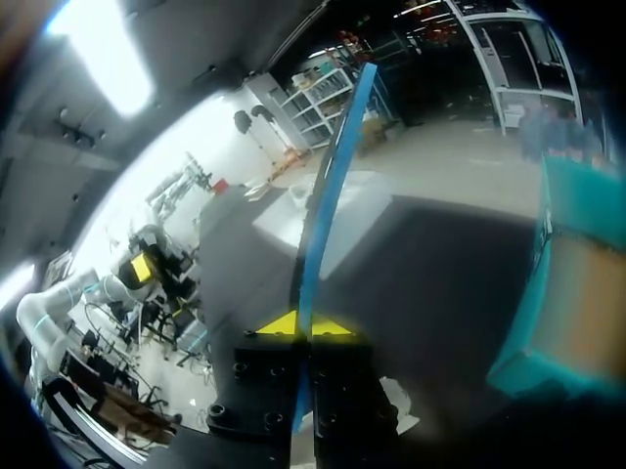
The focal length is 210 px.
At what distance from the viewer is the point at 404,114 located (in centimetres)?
301.0

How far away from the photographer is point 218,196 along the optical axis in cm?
334.8

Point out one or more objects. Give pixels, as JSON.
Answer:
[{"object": "insole", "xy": [331, 181]}]

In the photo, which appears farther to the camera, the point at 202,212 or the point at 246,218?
the point at 202,212

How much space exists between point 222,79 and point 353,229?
17.074 feet

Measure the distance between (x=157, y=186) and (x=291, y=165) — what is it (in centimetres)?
407.6

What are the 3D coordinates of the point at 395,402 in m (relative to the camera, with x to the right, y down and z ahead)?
(0.088, 0.163, 0.140)

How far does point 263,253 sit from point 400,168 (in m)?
2.075

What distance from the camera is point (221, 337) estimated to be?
0.521m

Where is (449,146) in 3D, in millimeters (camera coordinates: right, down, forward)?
(1707, -1086, 1860)

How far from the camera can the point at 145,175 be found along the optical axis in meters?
3.195

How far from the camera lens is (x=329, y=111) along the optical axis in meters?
3.526

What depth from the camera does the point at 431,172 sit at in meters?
1.752

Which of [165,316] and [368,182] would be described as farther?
[165,316]

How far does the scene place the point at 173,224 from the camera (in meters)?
3.551

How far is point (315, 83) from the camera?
117.64 inches

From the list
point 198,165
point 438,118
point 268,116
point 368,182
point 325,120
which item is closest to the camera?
point 368,182

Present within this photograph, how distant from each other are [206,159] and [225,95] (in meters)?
1.656
